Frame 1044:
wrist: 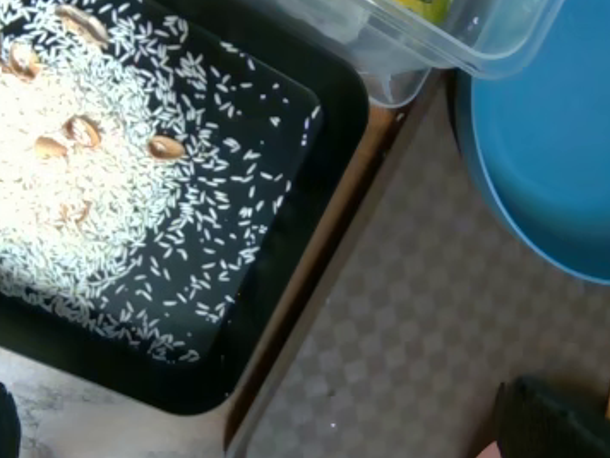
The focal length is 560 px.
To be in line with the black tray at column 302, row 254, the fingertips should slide 27 mm right.
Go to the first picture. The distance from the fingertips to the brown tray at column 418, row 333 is 258 mm.
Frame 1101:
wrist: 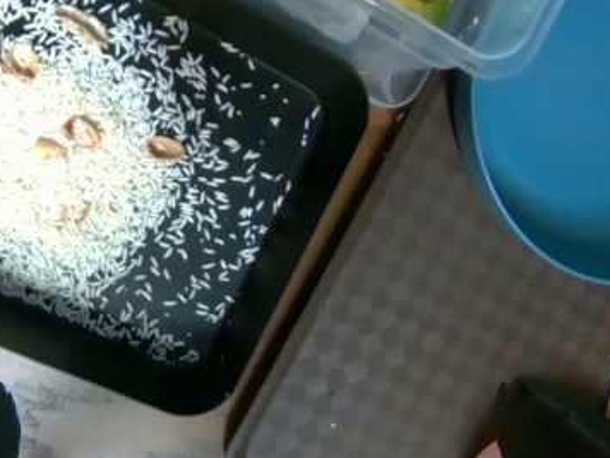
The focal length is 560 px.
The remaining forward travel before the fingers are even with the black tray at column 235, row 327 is 173 mm.
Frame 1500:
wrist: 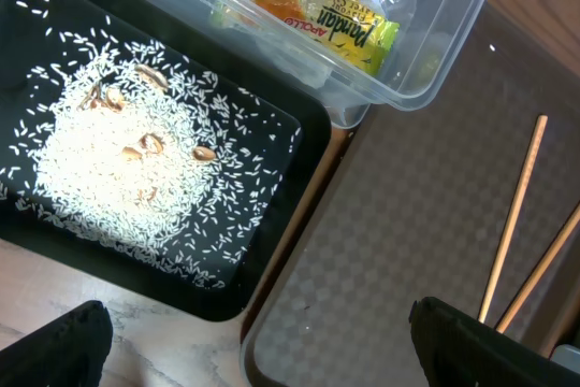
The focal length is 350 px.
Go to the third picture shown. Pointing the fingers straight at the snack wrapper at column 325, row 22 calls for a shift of 52 mm right and 74 mm up.
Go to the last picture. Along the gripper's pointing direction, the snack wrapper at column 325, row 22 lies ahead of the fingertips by 222 mm.
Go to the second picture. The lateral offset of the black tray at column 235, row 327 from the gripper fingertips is 9 mm left.
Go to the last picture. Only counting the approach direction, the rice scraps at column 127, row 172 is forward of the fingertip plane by 187 mm.
